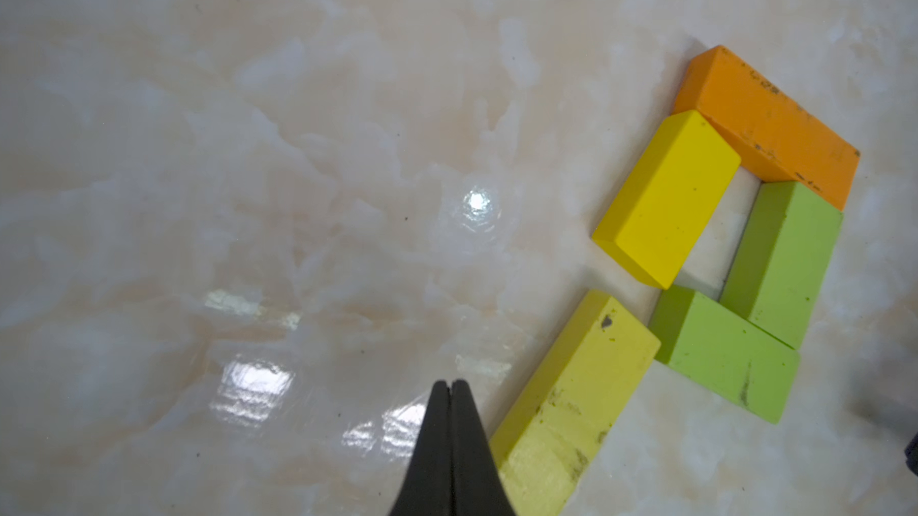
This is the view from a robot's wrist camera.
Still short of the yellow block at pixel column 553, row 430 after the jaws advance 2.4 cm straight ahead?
no
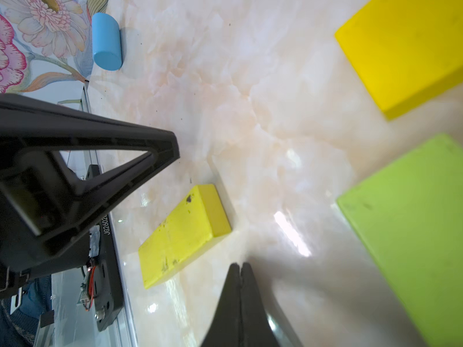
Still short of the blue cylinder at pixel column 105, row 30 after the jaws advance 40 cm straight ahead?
no
